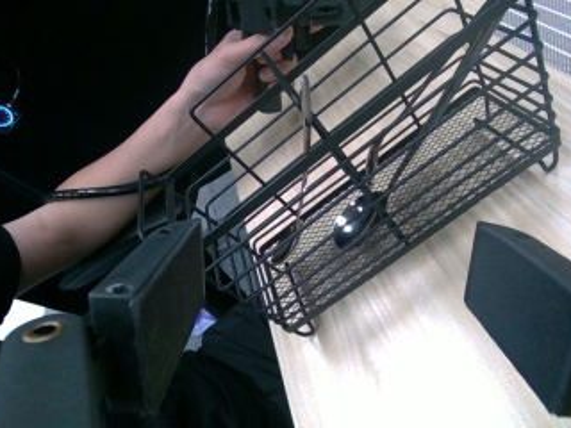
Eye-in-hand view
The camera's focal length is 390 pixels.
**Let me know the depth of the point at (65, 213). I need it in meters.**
0.43 m.

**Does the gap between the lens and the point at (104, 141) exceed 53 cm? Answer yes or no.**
Yes.

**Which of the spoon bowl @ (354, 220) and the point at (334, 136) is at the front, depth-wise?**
The point at (334, 136).

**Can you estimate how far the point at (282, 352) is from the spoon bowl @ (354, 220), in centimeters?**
11 cm.

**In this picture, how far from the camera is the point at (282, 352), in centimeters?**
29 cm.

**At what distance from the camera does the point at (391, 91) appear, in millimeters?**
162 mm.

